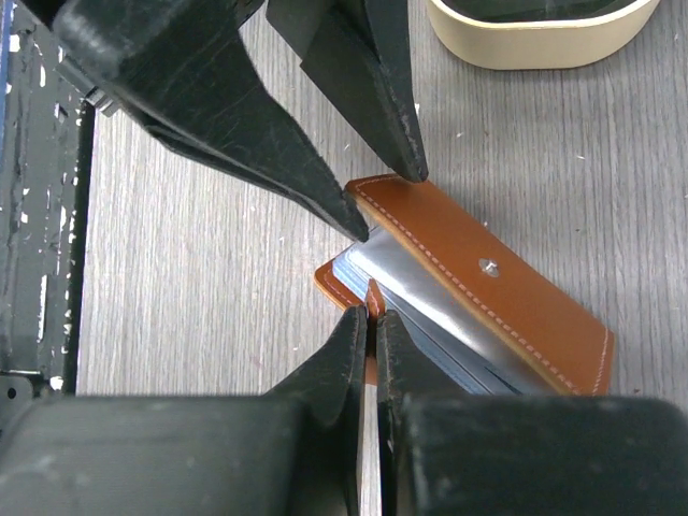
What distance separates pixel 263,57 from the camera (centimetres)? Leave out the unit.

25.6

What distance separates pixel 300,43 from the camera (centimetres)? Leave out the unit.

14.6

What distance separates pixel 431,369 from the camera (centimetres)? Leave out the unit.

9.2

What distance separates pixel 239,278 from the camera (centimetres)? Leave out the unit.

24.8

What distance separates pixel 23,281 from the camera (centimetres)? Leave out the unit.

29.0

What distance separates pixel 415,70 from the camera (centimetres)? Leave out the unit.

22.9

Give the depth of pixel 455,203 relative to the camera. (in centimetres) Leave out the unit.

19.7

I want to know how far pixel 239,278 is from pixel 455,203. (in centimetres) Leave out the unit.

11.9

